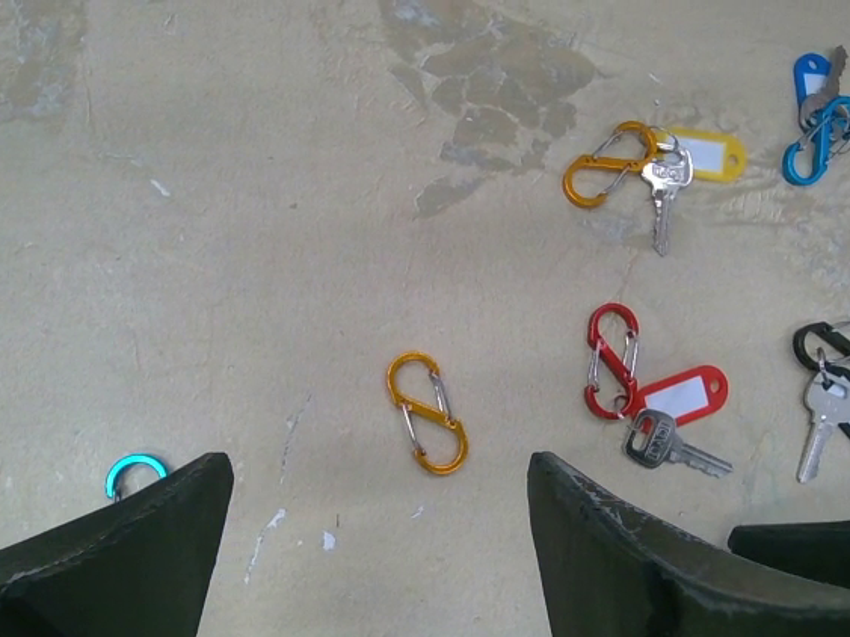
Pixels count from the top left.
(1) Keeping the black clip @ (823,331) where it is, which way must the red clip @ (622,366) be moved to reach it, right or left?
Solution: right
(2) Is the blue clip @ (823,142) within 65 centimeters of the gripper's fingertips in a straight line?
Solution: yes
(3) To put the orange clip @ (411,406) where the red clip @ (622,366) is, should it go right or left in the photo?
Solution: right
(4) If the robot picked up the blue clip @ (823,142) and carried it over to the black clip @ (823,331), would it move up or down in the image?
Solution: down
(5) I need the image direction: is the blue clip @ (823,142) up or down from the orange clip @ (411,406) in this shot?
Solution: up
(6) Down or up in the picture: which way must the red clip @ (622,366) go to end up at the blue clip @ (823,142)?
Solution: up
